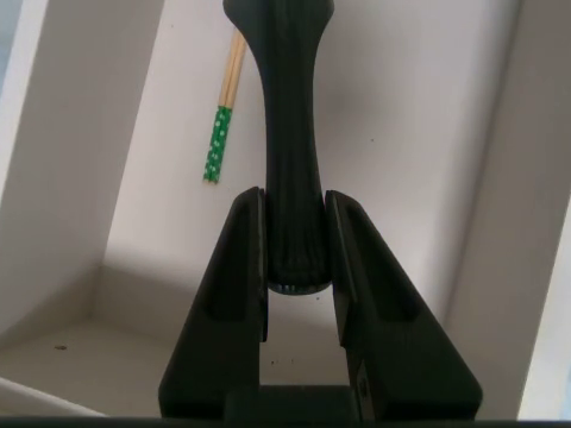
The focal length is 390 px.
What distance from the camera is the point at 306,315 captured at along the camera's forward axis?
0.361 m

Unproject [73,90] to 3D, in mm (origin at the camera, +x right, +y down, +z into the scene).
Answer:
(-162, -94, 287)

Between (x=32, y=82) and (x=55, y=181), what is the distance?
76 millimetres

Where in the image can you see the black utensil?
(290, 107)

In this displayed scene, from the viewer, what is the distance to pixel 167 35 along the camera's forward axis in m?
0.380

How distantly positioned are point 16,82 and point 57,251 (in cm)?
13.7

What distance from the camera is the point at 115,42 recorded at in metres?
0.322

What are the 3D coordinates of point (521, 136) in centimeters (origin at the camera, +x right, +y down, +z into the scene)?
(16.6, -5.5, 28.0)

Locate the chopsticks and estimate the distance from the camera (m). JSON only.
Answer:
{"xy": [224, 119], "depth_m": 0.374}

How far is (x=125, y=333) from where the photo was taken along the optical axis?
14.46 inches

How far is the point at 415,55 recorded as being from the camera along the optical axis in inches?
14.12

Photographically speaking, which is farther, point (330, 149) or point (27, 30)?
point (330, 149)

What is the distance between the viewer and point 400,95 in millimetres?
366

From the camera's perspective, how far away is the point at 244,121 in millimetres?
377

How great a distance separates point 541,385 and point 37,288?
0.345m

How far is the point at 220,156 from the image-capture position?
37.5 cm

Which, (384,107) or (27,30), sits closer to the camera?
(27,30)

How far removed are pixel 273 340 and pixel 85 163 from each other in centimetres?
22.9
